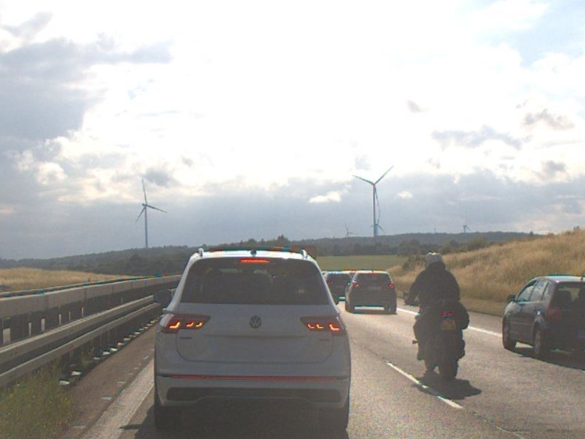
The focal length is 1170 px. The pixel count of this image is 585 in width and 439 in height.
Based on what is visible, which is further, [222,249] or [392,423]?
[392,423]

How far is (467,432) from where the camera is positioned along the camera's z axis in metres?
11.0

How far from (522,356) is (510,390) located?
606cm

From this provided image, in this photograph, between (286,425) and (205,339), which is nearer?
(205,339)

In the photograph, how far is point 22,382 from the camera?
37.0ft

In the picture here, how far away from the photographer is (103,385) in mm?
15049

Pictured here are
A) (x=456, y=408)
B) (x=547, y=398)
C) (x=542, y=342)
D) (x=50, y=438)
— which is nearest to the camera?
(x=50, y=438)

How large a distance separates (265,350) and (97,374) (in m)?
7.50

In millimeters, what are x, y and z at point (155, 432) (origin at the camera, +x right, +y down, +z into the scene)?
(-1269, 1871, 10684)

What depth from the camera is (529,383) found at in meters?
16.0

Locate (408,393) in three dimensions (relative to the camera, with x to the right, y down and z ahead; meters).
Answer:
(1.44, 2.05, 14.46)

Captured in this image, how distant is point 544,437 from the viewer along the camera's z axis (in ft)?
35.0

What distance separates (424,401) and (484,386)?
2.01m

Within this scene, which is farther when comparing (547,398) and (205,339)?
(547,398)

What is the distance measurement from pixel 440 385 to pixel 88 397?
4697 millimetres

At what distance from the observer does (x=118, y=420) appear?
11.5 meters

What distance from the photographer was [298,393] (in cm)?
999

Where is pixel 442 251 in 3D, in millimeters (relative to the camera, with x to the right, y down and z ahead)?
(2065, 424, 16172)

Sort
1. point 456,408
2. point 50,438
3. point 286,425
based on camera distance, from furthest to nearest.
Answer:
point 456,408 → point 286,425 → point 50,438

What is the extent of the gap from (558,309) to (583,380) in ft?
13.3

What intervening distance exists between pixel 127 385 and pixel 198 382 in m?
5.01

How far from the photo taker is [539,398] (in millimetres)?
14031

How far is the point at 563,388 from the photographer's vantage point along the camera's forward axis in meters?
15.6
